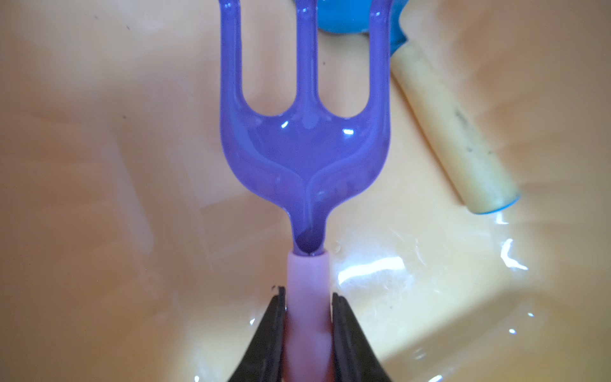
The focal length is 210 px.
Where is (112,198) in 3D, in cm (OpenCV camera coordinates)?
(-11.0, 0.5, 12.1)

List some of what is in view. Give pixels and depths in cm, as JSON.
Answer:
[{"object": "yellow handle", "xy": [456, 132], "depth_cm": 11.7}, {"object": "hand rake", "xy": [306, 156], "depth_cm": 9.1}]

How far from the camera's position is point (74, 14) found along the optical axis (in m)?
0.126

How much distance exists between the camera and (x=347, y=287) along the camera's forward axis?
0.429ft

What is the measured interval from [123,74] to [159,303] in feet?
0.419

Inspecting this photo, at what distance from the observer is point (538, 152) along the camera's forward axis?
0.110 meters

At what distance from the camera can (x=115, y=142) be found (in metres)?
0.125

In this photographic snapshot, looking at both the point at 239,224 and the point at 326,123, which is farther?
the point at 239,224

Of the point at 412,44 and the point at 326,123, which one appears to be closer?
the point at 326,123

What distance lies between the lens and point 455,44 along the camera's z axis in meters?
0.130

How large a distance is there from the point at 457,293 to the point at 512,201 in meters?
0.060

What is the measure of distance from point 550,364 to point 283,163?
172 mm

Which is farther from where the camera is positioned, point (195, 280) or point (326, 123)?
point (195, 280)

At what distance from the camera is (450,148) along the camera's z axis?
0.119m

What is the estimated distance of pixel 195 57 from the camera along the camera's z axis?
0.129 m

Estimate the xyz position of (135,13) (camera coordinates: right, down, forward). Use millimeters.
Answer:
(-102, -98, 128)

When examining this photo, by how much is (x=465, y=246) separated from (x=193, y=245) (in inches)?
6.59

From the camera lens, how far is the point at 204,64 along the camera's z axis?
0.129 metres
